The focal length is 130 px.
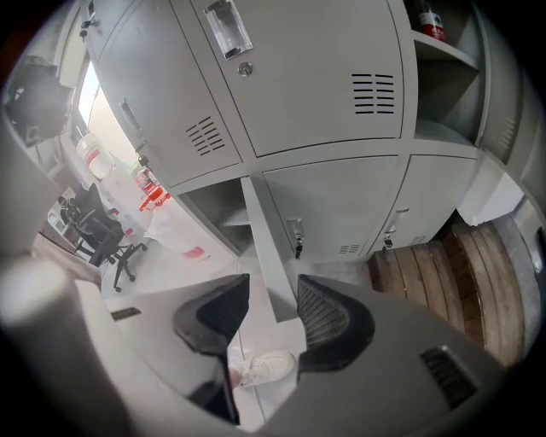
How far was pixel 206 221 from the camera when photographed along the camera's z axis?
0.456 metres

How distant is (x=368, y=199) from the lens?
25.3 centimetres

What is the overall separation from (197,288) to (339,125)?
0.254 metres

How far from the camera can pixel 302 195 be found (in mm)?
278

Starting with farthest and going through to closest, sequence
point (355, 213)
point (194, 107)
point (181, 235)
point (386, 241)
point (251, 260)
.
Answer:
1. point (251, 260)
2. point (181, 235)
3. point (386, 241)
4. point (355, 213)
5. point (194, 107)

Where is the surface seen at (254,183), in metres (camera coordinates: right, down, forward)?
(-0.040, -0.068, 0.276)

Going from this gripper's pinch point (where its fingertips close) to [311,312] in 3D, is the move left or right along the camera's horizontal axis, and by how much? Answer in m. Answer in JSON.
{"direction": "right", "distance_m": 0.035}

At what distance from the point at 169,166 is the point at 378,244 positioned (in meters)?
0.686

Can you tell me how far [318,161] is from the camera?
21.6cm

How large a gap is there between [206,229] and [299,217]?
361 millimetres

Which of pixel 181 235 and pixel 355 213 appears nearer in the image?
pixel 355 213

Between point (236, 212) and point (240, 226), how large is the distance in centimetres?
16.1

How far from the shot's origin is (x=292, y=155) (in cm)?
21.6

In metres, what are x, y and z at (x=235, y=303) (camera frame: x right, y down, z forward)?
(-0.026, 0.061, 0.077)

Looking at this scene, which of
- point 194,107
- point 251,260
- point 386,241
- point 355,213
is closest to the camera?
point 194,107

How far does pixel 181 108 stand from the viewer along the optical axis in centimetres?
16.4

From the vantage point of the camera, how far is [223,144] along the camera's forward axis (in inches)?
8.51

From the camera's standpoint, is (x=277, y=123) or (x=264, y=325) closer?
(x=277, y=123)

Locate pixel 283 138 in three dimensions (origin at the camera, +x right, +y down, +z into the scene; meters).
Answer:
(0.018, -0.127, 0.196)

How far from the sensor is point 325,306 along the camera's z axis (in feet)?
0.207

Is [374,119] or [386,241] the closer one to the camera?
[374,119]

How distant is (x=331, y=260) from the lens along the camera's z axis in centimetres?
51.3

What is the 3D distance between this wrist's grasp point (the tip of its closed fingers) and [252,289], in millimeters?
553

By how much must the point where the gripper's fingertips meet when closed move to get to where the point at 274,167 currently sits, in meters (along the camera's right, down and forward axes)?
(0.010, -0.144, 0.133)

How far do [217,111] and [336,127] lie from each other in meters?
0.194

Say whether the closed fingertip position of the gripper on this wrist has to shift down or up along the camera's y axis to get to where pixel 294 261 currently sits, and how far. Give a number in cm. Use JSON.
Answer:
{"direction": "down", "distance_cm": 16.0}

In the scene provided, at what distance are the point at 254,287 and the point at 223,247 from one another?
0.243 meters
